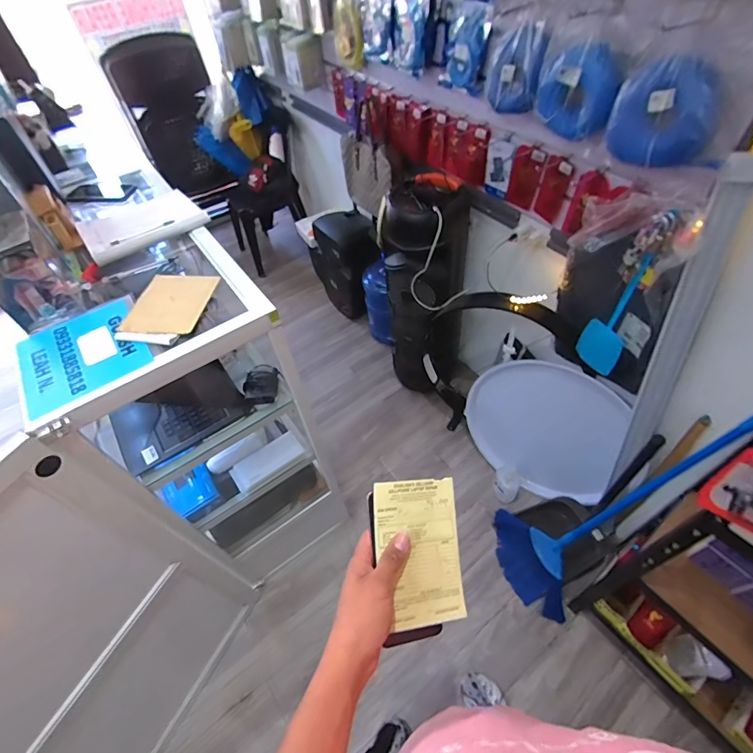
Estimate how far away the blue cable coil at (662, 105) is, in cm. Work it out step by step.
Opposite edges: (611, 111), (719, 111)
Real size ≈ 20.0 cm
Size in pixels = 719 - 611 = 108 px
Focal length ≈ 400 px
Depth = focal length × real size / size in pixels = 400 × 20.0 / 108 = 74.1 cm
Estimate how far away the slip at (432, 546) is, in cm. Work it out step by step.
Opposite edges: (409, 480), (425, 628)
Real size ≈ 17.0 cm
Size in pixels = √((425 - 409)² + (628 - 480)²) = 149 px
Depth = focal length × real size / size in pixels = 400 × 17.0 / 149 = 45.6 cm
